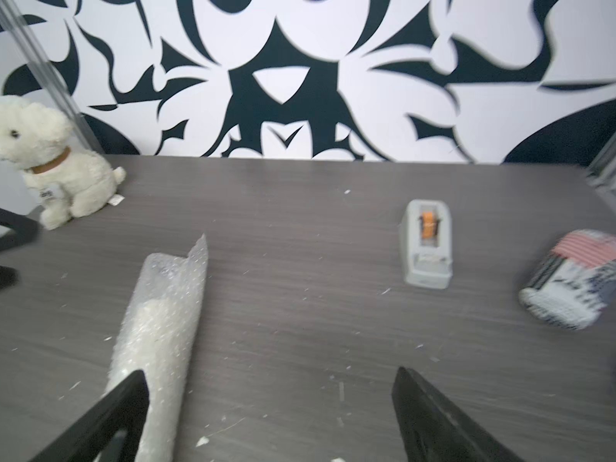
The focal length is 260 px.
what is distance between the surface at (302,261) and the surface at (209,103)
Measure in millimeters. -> Close to 451 millimeters.
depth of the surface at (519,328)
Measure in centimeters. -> 32.2 centimeters from the camera.
